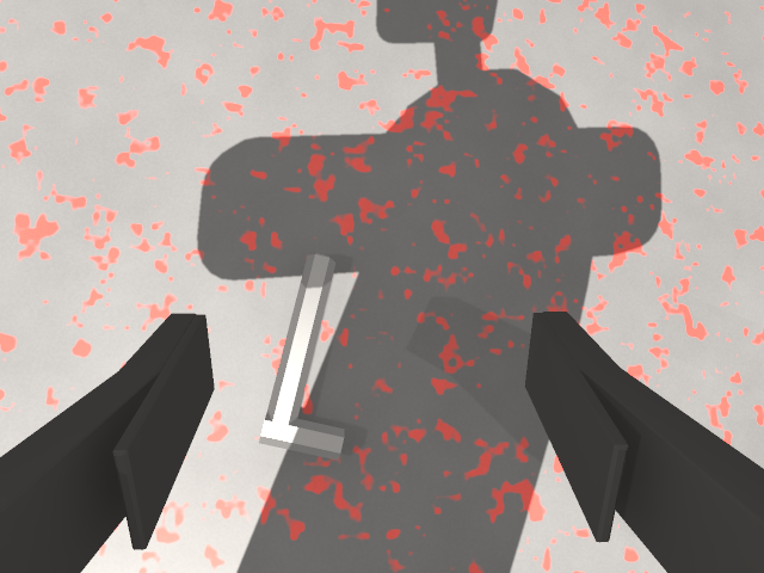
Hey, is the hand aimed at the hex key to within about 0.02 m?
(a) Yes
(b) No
b
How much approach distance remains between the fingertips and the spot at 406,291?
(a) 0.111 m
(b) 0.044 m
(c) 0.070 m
c
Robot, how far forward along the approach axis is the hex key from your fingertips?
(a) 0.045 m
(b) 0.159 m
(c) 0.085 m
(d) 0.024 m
a
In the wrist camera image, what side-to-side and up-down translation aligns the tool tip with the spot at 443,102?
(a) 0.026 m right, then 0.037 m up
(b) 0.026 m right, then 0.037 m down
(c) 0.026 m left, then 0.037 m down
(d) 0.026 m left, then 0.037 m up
a
